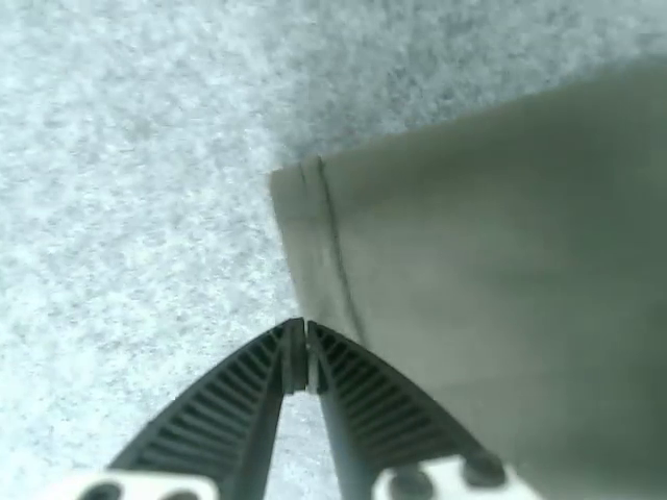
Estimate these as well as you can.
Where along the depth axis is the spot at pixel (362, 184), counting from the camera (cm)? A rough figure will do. It's roughly 16 centimeters from the lens.
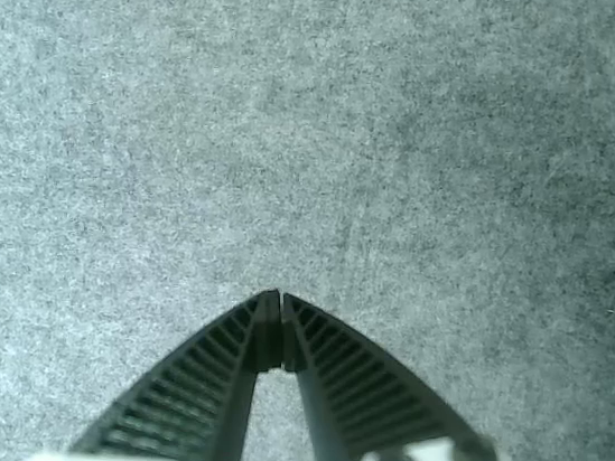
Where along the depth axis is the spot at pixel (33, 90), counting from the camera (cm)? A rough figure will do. It's roughly 28 centimeters from the lens.
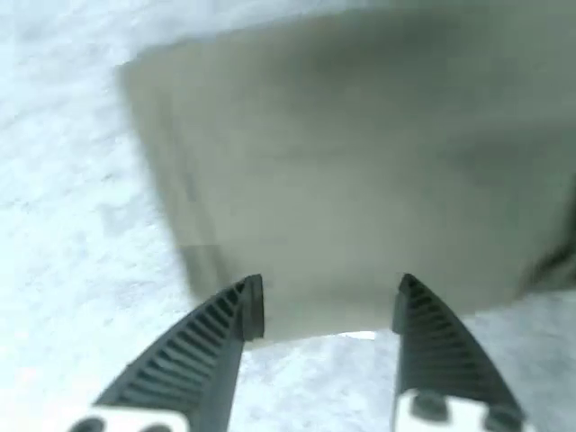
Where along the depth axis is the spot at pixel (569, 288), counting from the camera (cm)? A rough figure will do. It's roughly 21 centimeters from the lens.
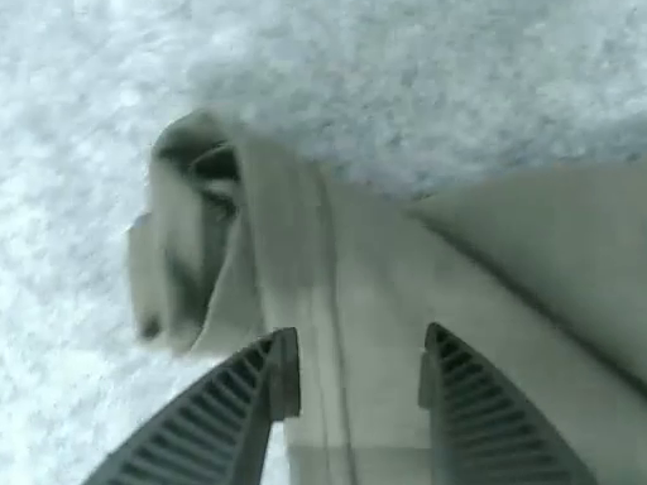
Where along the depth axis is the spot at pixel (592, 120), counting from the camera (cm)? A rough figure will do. It's roughly 16 centimeters from the lens.
